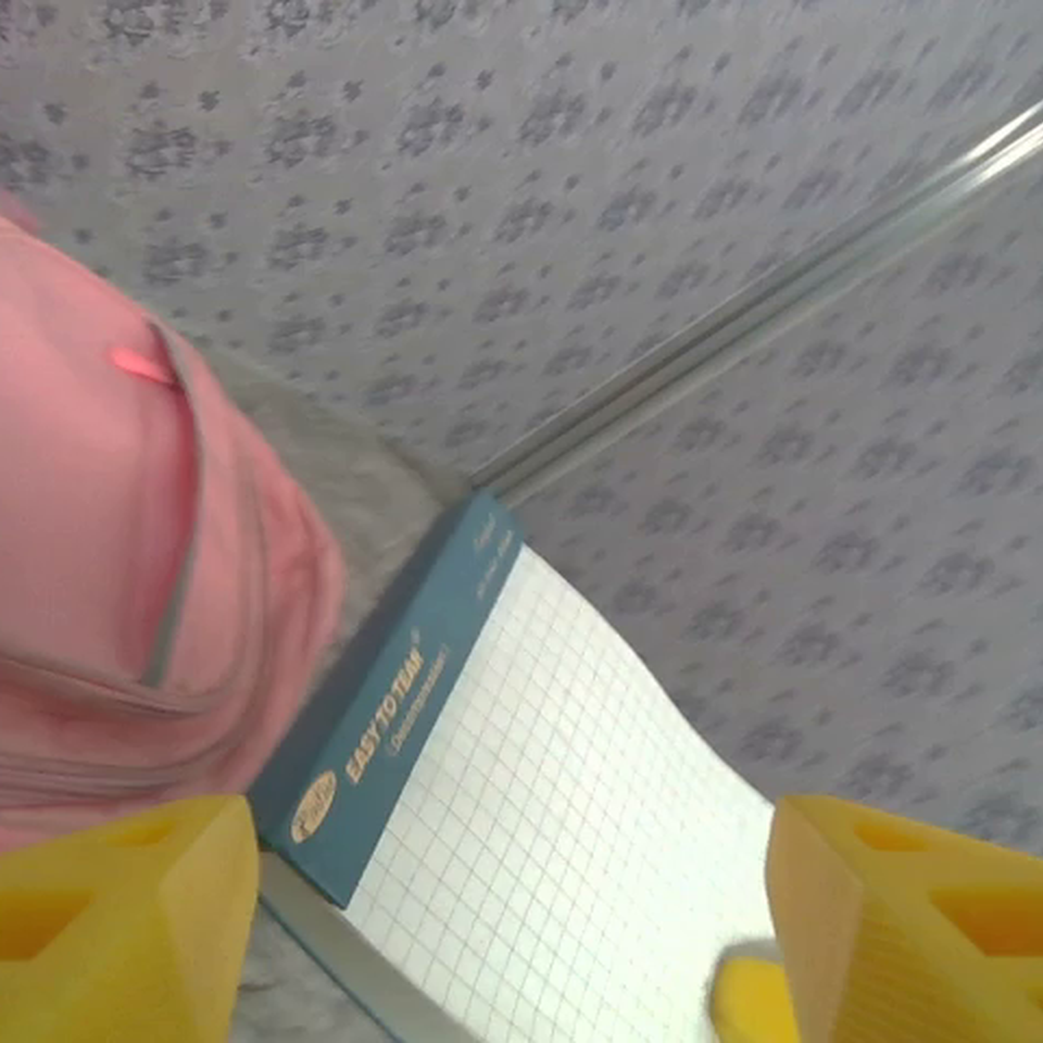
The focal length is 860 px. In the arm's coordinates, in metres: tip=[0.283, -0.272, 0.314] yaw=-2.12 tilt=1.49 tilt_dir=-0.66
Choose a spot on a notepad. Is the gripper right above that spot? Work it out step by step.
Notepad: at (500, 900)
Spot straight below the gripper: left of the picture
Error right in the picture ~ 0.043 m
Error up in the picture ~ 0.029 m
Picture right, in the arm's axes = (cos(yaw), sin(yaw)) = (cos(-2.12), sin(-2.12)) = (-0.522, -0.853)
Picture up, in the arm's axes = (-sin(yaw), cos(yaw)) = (0.853, -0.522)
Move = error right * picture right + error up * picture up = 0.043 * (-0.522, -0.853) + 0.029 * (0.853, -0.522) = (0.002, -0.052) m
New position = tip + move = (0.283, -0.272) + (0.002, -0.052) = (0.285, -0.324) m
Distance to move = sqrt(0.002**2 + (-0.052)**2) = 0.052 m
Lined up (within 0.02 m)? 0.052 >= 0.02, so no
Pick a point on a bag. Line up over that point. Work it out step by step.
Bag: at (70, 585)
Spot straight below the gripper: left of the picture
Error right in the picture ~ -0.011 m, ignoring height (the point only appears right of the landing spot because of the viewpoint)
Error up in the picture ~ 0.189 m
Picture right, in the arm's axes = (cos(yaw), sin(yaw)) = (cos(-2.12), sin(-2.12)) = (-0.522, -0.853)
Picture up, in the arm's axes = (-sin(yaw), cos(yaw)) = (0.853, -0.522)
Move = error right * picture right + error up * picture up = -0.011 * (-0.522, -0.853) + 0.189 * (0.853, -0.522) = (0.167, -0.089) m
New position = tip + move = (0.283, -0.272) + (0.167, -0.089) = (0.450, -0.361) m
Distance to move = sqrt(0.167**2 + (-0.089)**2) = 0.189 m
Already lined up (within 0.02 m)? 0.189 >= 0.02, so no
